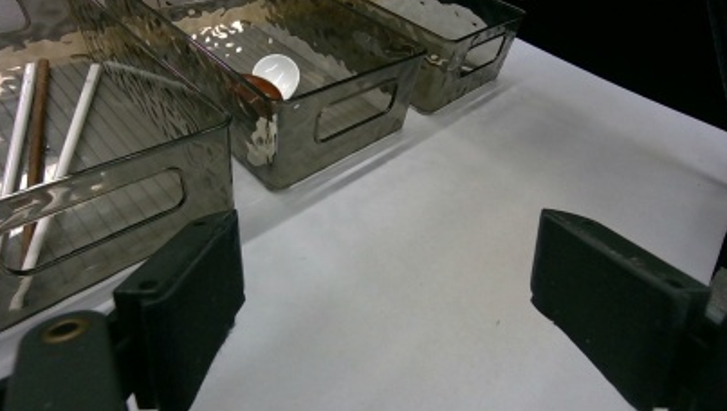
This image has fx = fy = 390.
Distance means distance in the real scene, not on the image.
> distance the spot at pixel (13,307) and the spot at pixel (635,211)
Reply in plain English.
That's roughly 43.5 cm.
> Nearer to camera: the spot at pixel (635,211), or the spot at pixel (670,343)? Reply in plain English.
The closer one is the spot at pixel (670,343).
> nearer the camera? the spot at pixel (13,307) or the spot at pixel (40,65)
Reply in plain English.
the spot at pixel (13,307)
